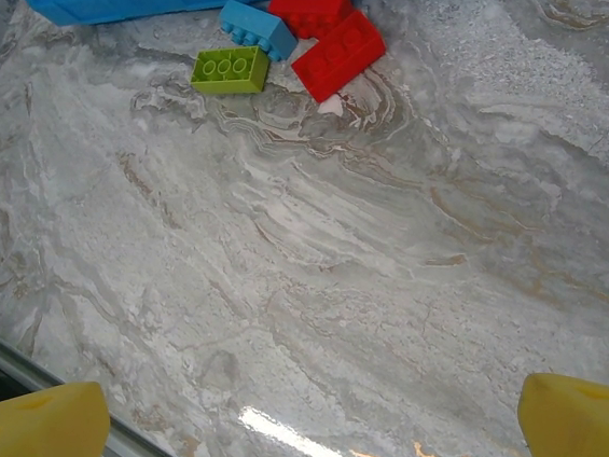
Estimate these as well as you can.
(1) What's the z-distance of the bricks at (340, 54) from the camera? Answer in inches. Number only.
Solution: 12.2
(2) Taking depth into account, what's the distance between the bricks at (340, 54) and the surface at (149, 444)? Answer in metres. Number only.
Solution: 0.333
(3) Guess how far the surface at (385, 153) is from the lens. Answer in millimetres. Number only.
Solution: 299
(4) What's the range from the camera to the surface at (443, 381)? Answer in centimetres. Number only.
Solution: 24.8
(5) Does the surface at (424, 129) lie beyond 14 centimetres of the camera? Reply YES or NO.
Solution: YES
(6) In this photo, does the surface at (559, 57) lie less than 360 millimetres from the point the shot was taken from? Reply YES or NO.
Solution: YES
